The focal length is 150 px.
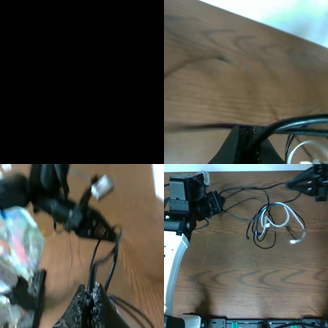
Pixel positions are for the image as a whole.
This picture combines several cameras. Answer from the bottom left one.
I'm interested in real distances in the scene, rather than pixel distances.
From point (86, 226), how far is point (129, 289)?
1.114 feet

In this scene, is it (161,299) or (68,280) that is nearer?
(161,299)

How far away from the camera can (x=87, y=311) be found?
0.067 meters

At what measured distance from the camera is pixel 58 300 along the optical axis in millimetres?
622

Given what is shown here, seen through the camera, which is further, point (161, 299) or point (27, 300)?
point (27, 300)

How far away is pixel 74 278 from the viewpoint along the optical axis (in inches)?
26.56

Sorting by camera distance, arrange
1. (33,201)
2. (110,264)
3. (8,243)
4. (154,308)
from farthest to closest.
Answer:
1. (8,243)
2. (110,264)
3. (154,308)
4. (33,201)

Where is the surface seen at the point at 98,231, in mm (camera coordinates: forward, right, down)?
(304, 34, -30)

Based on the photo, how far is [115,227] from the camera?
83.2cm

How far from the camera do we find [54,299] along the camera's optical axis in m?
0.631

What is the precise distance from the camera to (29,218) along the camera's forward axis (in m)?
1.027

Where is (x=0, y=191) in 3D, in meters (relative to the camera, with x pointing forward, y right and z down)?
(0.285, -0.156, -0.104)

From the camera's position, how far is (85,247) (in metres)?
0.811

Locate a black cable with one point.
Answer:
(94, 262)

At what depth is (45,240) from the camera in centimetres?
106.1

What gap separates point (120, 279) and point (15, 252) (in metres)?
0.923

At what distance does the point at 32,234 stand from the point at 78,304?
43.50 inches

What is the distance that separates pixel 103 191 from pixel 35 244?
0.955 metres
